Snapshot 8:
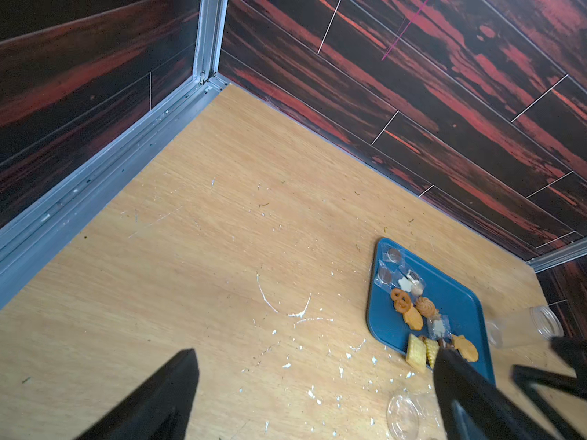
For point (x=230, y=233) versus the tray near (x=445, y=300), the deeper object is the tray near (x=445, y=300).
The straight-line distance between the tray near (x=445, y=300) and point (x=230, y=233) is 19.1 inches.
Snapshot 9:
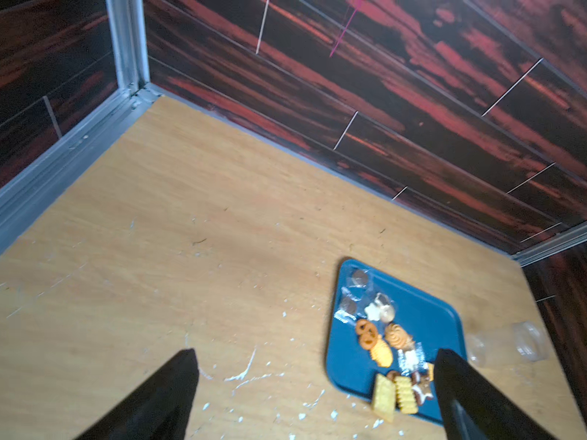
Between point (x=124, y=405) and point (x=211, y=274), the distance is 13.4 inches.
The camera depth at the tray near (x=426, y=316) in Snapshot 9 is 19.6 inches.
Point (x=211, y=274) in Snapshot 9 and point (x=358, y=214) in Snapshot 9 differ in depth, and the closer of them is point (x=211, y=274) in Snapshot 9.
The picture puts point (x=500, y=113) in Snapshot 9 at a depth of 17.8 inches.
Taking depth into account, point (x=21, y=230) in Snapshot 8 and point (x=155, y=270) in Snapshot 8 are 6.2 inches apart.
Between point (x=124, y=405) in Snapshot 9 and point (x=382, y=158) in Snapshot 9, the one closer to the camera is point (x=124, y=405) in Snapshot 9.
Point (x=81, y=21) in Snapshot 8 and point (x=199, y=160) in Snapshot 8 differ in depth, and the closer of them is point (x=81, y=21) in Snapshot 8.
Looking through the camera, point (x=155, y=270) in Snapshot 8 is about 13.7 inches away.
